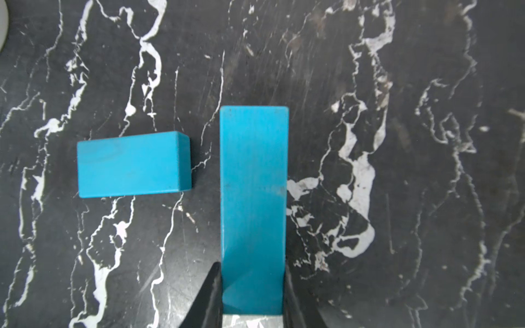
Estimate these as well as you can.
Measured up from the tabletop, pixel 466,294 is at 0.0 cm.
